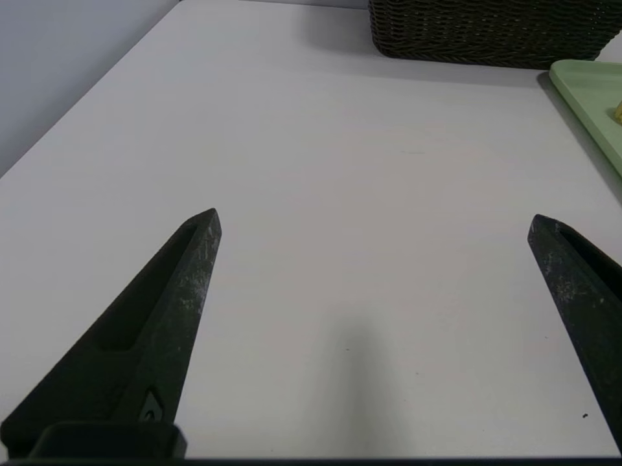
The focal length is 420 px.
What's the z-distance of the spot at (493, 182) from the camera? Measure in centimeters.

Estimated at 28.4 cm.

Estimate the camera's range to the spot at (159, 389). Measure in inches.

The spot at (159, 389) sits about 3.2 in away.

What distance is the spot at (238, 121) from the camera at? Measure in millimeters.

Depth: 339 mm.

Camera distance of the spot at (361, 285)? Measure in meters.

0.221 m.

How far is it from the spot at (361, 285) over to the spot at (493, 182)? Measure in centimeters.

My estimate is 13.5 cm.

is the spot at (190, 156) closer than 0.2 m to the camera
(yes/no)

no

